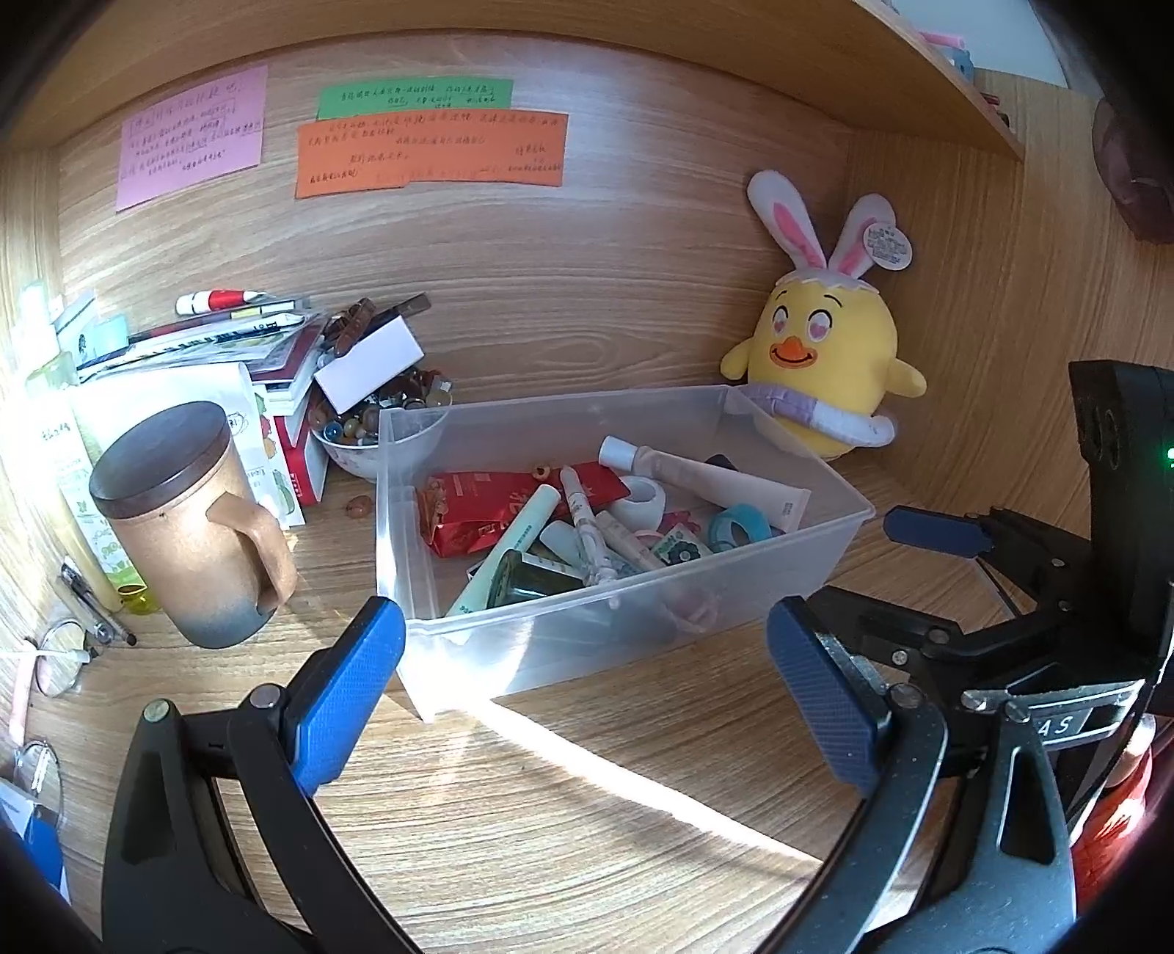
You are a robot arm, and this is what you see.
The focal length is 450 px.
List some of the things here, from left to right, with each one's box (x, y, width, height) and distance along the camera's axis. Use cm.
1. orange paper note: [296, 109, 272, 89], 24.6 cm
2. white bowl: [310, 429, 69, 55], 27.7 cm
3. white box: [315, 318, 109, 95], 27.0 cm
4. clear plastic bin: [376, 386, 499, 334], 16.8 cm
5. red packet: [417, 462, 212, 95], 25.5 cm
6. mint green tube: [445, 484, 116, 132], 24.9 cm
7. white pen: [560, 465, 59, 121], 19.8 cm
8. pink squeeze tube: [598, 436, 213, 96], 27.6 cm
9. blue tape roll: [707, 504, 65, 49], 26.2 cm
10. yellow chick plush toy: [721, 171, 205, 288], 33.6 cm

